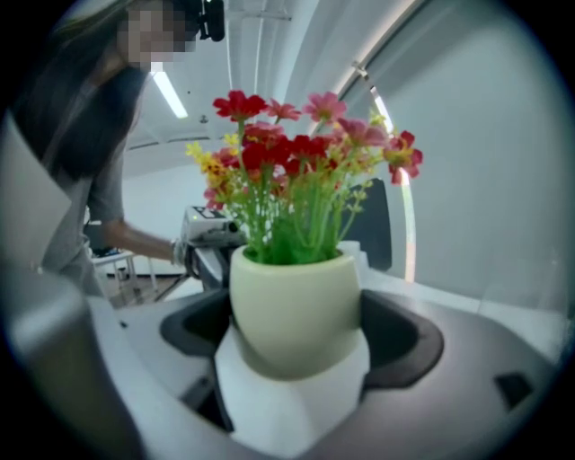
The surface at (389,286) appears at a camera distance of 23.9 cm.
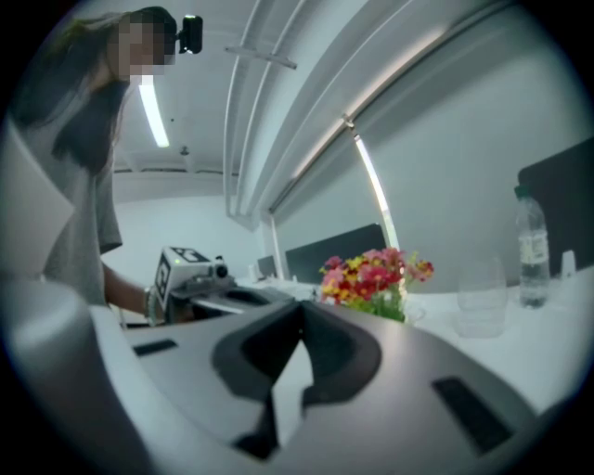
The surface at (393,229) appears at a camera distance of 63.8 cm.
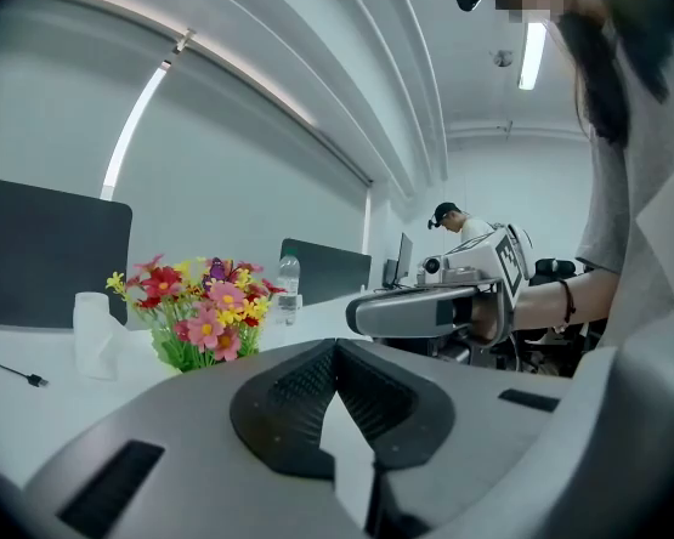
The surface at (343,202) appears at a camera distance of 129.1 cm.
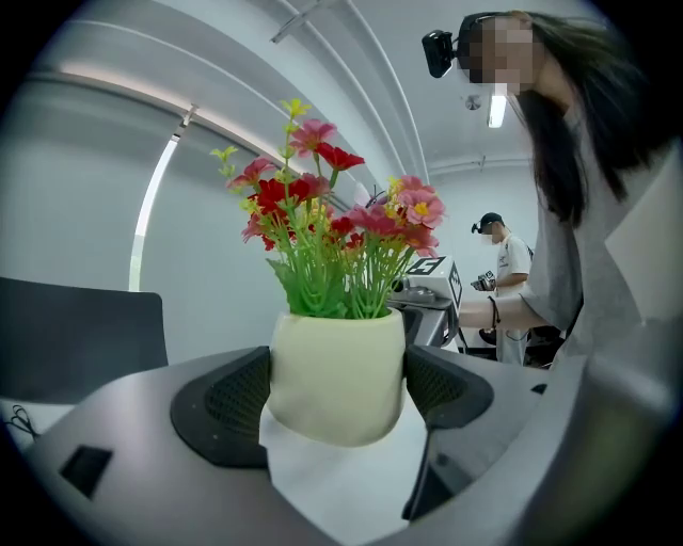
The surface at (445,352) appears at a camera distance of 6.2 cm.
